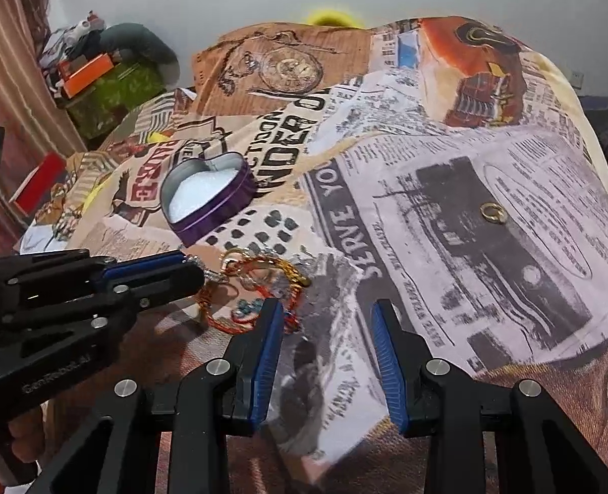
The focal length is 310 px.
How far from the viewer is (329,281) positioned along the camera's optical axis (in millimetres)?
177

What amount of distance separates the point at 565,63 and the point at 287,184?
1.61 meters

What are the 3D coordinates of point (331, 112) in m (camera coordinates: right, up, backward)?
(0.034, 0.174, -0.376)

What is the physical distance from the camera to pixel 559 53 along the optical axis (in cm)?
85.2

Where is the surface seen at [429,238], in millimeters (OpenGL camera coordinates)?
(84, 5, -198)

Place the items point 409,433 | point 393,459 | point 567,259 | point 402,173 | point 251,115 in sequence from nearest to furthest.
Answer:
point 409,433
point 393,459
point 567,259
point 402,173
point 251,115

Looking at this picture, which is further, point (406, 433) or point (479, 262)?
point (479, 262)

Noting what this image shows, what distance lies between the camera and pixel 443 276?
174 millimetres

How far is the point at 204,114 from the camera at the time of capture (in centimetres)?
55.7

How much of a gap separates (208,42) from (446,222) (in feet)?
5.46

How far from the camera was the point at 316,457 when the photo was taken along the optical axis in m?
0.10

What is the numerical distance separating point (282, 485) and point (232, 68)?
0.66 m

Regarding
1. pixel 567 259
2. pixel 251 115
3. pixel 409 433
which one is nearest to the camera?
pixel 409 433

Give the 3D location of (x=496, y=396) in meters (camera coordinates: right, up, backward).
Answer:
(0.051, -0.042, -0.065)

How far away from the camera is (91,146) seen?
1.51 m

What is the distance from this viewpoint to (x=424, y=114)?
13.45 inches

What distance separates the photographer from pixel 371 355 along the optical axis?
140 millimetres

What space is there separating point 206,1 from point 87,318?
5.462 ft

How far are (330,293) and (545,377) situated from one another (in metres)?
0.13

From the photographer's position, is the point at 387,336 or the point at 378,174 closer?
the point at 387,336

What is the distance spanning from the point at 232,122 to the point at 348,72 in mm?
257

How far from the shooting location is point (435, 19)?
0.55m
